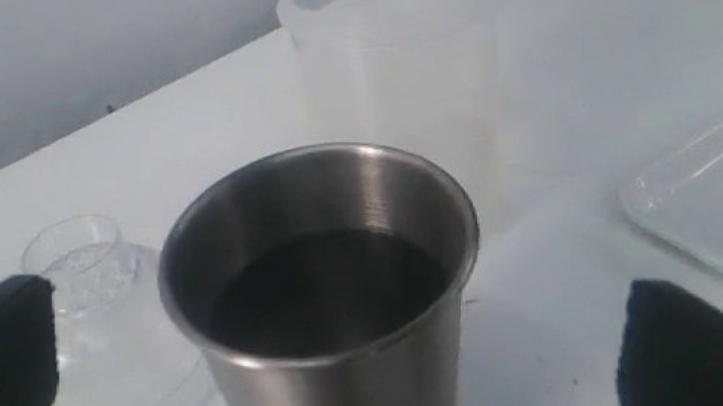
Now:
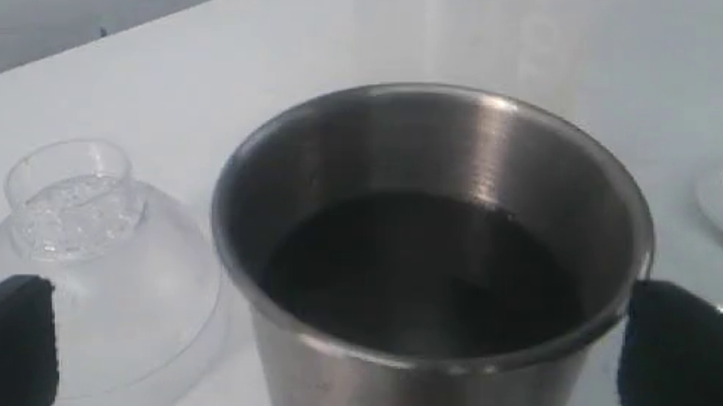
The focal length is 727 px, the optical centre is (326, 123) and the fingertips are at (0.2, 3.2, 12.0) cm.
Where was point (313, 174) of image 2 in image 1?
[242, 231]
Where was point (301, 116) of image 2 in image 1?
[223, 188]
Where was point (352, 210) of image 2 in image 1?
[281, 254]
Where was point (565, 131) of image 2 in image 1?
[418, 164]
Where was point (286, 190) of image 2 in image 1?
[222, 248]
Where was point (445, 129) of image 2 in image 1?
[336, 178]
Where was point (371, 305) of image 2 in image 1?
[306, 327]
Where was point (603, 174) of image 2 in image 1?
[445, 192]
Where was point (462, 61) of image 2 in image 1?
[389, 113]
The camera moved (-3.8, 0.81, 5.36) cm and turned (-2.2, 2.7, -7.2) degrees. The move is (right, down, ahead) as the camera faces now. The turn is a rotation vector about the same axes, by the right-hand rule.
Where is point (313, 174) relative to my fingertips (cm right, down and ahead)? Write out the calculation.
Same point in image 1: (242, 231)
Lens distortion: small
With the camera's turn undone = (242, 231) rotated by (2.2, -2.7, 7.2) degrees = (196, 190)
Shift in x = 196 − 313 = -117 px
Pixels from centre = 196 − 326 = -130 px
Depth = (focal length × move right − pixels from centre × move ahead) / shift = (727 × (-3.8) − (-130) × 5.36) / (-117) = (-2762.6 − (-696.8)) / (-117) = -2065.8 / (-117) = 17.7 cm
Right of the camera = (x − centre x) × depth / focal length = (313 − 326) × 17.7 / 727 = -0.3 cm
Down from the camera = (y − centre y) × depth / focal length = (174 − 123) × 17.7 / 727 = 1.2 cm
From the fingertips = (right, down, depth) − fingertips = (-0.3, 1.2, 17.7) − (0.2, 3.2, 12.0) = (-0.5, -2.0, 5.7) cm
Would closing now pinch that exact spot? no
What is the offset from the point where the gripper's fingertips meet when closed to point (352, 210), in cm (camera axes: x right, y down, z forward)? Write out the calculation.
Same point in image 1: (281, 254)
Lens distortion: small
With the camera's turn undone = (281, 254) rotated by (2.2, -2.7, 7.2) degrees = (233, 217)
Shift in x = 233 − 352 = -119 px
Pixels from centre = 233 − 326 = -93 px
Depth = (focal length × move right − pixels from centre × move ahead) / shift = (727 × (-3.8) − (-93) × 5.36) / (-119) = (-2762.6 − (-498.48)) / (-119) = -2264.12 / (-119) = 19.0 cm
Right of the camera = (x − centre x) × depth / focal length = (352 − 326) × 19.0 / 727 = 0.7 cm
Down from the camera = (y − centre y) × depth / focal length = (210 − 123) × 19.0 / 727 = 2.3 cm
From the fingertips = (right, down, depth) − fingertips = (0.7, 2.3, 19.0) − (0.2, 3.2, 12.0) = (0.5, -0.9, 7.0) cm
Would closing now pinch that exact spot? no
